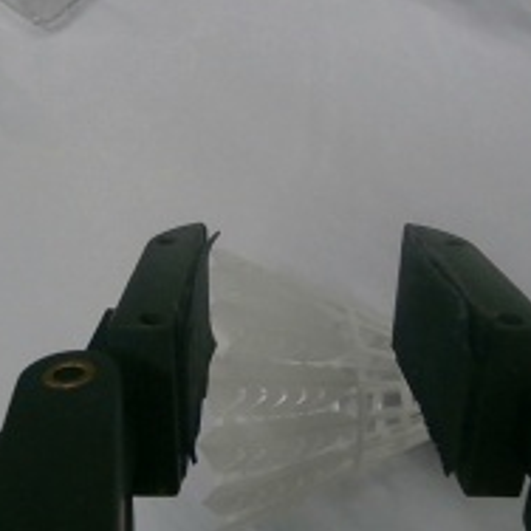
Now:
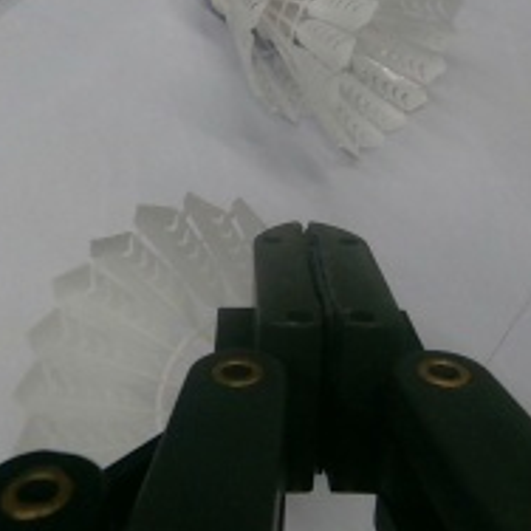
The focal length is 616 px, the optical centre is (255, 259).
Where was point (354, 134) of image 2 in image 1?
out of view
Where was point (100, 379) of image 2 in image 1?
[317, 234]
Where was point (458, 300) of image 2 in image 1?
out of view
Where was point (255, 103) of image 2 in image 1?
out of view
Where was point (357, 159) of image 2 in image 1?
out of view
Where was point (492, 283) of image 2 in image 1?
out of view
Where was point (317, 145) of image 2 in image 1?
out of view
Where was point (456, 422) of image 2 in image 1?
on the gripper
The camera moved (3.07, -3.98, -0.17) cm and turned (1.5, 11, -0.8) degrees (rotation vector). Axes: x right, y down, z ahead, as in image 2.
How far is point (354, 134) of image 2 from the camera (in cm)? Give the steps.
Same point in image 1: out of view, so can't triangulate
Depth ~ 22.1 cm
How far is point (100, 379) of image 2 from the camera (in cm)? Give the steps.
Same point in image 1: (317, 234)
Lens distortion: small
Without the rotation = (317, 234) rotated by (-1.5, -11, 0.8) degrees = (199, 250)
Disparity in y = 250 - 379 = -129 px
Pixels from centre = 250 - 259 = -9 px
Depth = (focal length * move down - pixels from centre * move ahead) / disparity = (616 * (-3.98) - (-9) * (-0.17)) / (-129) = (-2451.68 - 1.53) / (-129) = -2453.21 / (-129) = 19.0 cm
